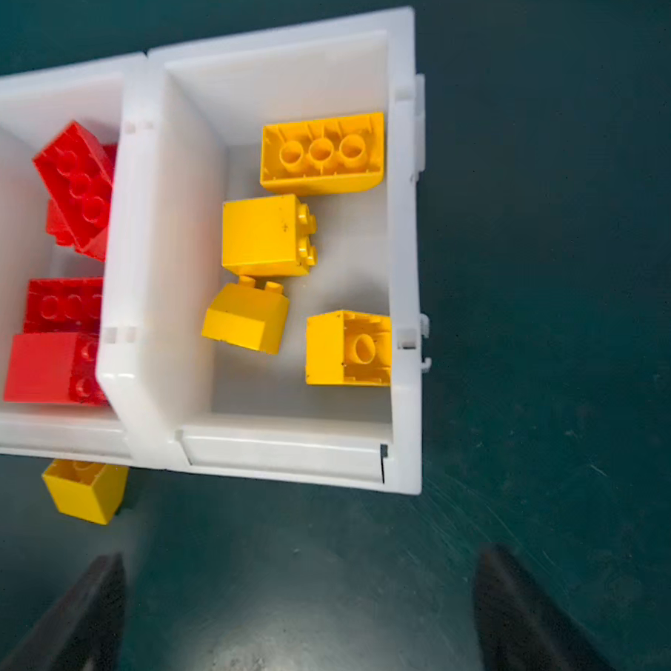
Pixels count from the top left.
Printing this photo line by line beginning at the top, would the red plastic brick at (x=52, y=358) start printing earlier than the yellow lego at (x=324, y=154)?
No
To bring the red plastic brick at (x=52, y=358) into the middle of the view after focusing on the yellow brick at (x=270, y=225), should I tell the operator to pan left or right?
Left
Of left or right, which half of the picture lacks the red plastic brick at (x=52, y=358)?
Right
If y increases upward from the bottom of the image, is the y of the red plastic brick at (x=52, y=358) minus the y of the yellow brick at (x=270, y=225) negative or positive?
Negative
